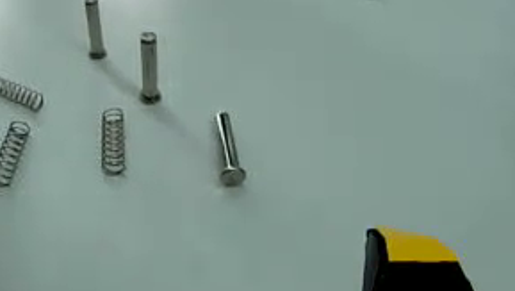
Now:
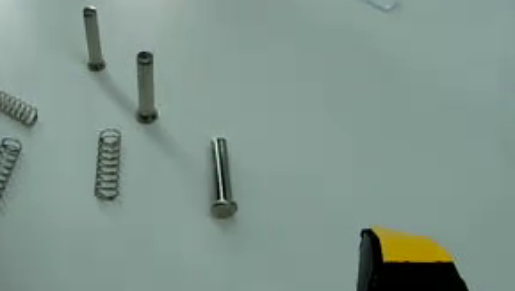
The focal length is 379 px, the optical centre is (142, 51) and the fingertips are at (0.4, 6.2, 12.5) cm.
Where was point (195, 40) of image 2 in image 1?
[191, 32]
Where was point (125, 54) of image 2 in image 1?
[125, 43]
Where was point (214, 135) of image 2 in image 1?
[217, 111]
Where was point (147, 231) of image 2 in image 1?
[153, 204]
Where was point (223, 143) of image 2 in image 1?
[227, 118]
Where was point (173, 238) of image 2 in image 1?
[183, 208]
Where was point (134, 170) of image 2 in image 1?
[139, 146]
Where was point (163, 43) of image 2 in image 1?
[160, 33]
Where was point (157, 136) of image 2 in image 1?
[161, 115]
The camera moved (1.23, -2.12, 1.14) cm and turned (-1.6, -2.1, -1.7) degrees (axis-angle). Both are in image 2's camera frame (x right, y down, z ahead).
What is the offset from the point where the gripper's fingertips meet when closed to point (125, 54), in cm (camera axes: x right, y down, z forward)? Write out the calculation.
Match in image 1: (125, 43)
Lens distortion: small
Without the rotation = (125, 43) rotated by (1.6, 2.1, 1.7) degrees = (139, 32)
Parallax in y = 32 - 54 = -22 px
Pixels from centre = 32 - 51 = -19 px
Depth = (focal length × move down - pixels from centre × move ahead) / parallax = (379 × (-2.12) - (-19) × 1.14) / (-22) = (-803.48 - (-21.66)) / (-22) = -781.82 / (-22) = 35.5 cm
Right of the camera = (x - centre x) × depth / focal length = (125 - 142) × 35.5 / 379 = -1.6 cm
Down from the camera = (y - centre y) × depth / focal length = (54 - 51) × 35.5 / 379 = 0.3 cm
From the fingertips = (right, down, depth) - fingertips = (-1.6, 0.3, 35.5) - (0.4, 6.2, 12.5) = (-2.0, -5.9, 23.0) cm
Between the fingers? no
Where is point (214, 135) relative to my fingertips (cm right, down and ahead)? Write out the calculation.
Match in image 1: (217, 111)
Lens distortion: small
Without the rotation = (217, 111) rotated by (1.6, 2.1, 1.7) degrees = (230, 103)
Parallax in y = 103 - 135 = -32 px
Pixels from centre = 103 - 51 = 52 px
Depth = (focal length × move down - pixels from centre × move ahead) / parallax = (379 × (-2.12) - 52 × 1.14) / (-32) = (-803.48 - 59.28) / (-32) = -862.76 / (-32) = 27.0 cm
Right of the camera ≈ 5.3 cm
Down from the camera ≈ 6.1 cm
From the fingertips = (right, down, depth) - fingertips = (5.3, 6.1, 27.0) - (0.4, 6.2, 12.5) = (4.9, -0.1, 14.5) cm
Between the fingers? no
